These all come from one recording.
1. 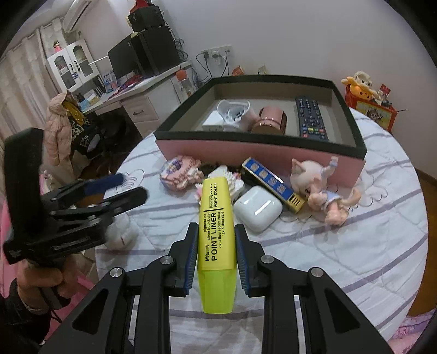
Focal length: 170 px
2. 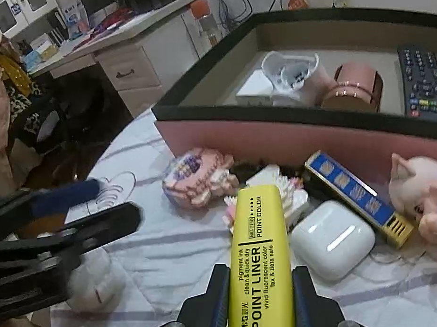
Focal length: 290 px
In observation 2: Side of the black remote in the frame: right.
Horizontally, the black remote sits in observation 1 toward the right.
